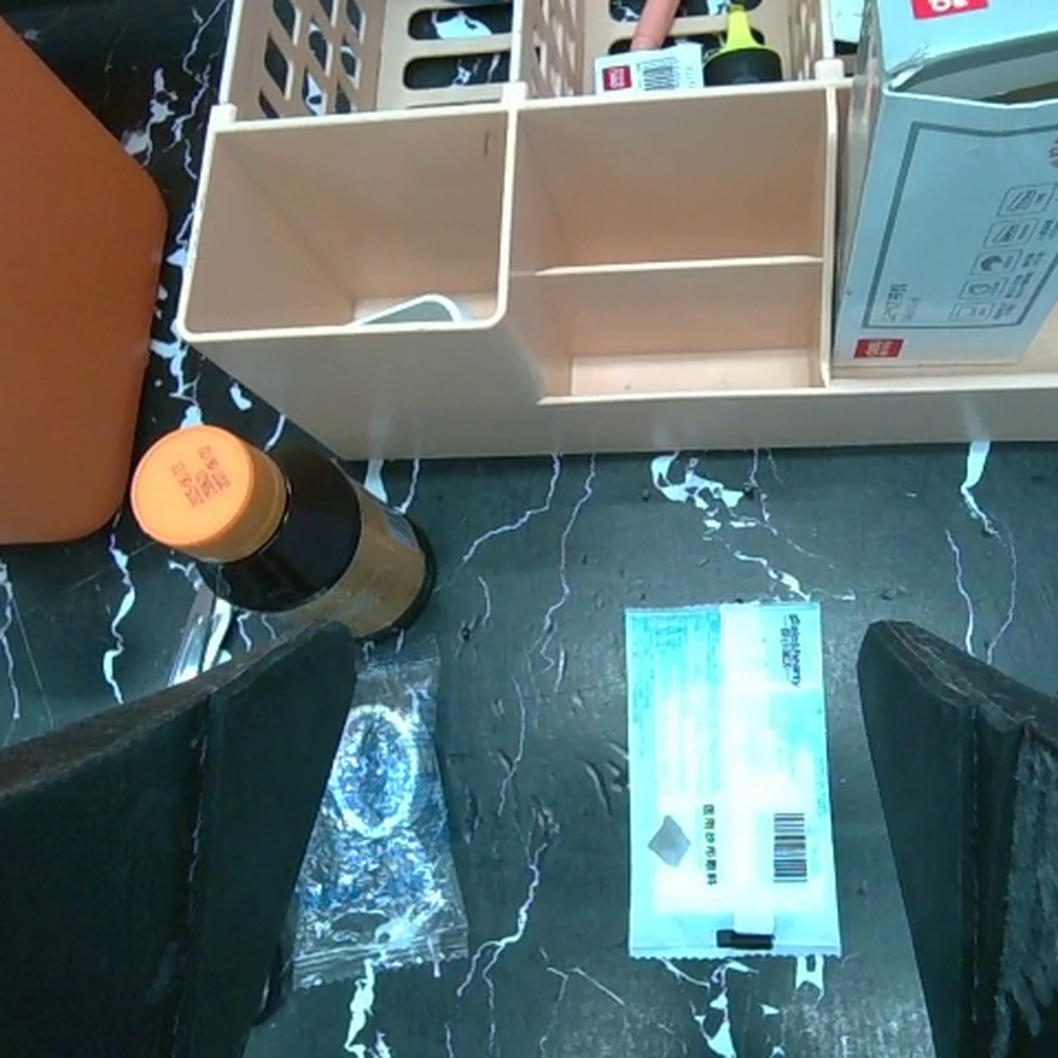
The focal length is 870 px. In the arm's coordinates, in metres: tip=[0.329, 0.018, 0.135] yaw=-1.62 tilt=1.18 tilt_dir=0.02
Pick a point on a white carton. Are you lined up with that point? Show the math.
White carton: pixel (1006, 126)
Going straight down, the gripper lands at: (670, 706)
Error right in the picture ≈ 0.074 m
Error up in the picture ≈ 0.088 m
Picture right, in the arm's axes = (cos(yaw), sin(yaw)) = (cos(-1.62), sin(-1.62)) = (-0.049, -0.999)
Picture up, in the arm's axes = (-sin(yaw), cos(yaw)) = (0.999, -0.049)
Move = error right * picture right + error up * picture up = 0.074 * (-0.049, -0.999) + 0.088 * (0.999, -0.049) = (0.084, -0.078) m
Goal = tip + move = (0.329, 0.018) + (0.084, -0.078) = (0.413, -0.060) m
Distance to move = sqrt(0.084^2 + (-0.078)^2) = 0.115 m
Lined up (within 0.02 m)? 0.115 >= 0.02, so no
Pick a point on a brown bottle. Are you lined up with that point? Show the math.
Brown bottle: pixel (285, 534)
Going straight down, the gripper lands at: (670, 706)
Error right in the picture ≈ -0.085 m
Error up in the picture ≈ 0.033 m
Picture right, in the arm's axes = (cos(yaw), sin(yaw)) = (cos(-1.62), sin(-1.62)) = (-0.049, -0.999)
Picture up, in the arm's axes = (-sin(yaw), cos(yaw)) = (0.999, -0.049)
Move = error right * picture right + error up * picture up = -0.085 * (-0.049, -0.999) + 0.033 * (0.999, -0.049) = (0.037, 0.083) m
Goal = tip + move = (0.329, 0.018) + (0.037, 0.083) = (0.366, 0.101) m
Distance to move = sqrt(0.037^2 + 0.083^2) = 0.091 m
Lined up (within 0.02 m)? 0.091 >= 0.02, so no
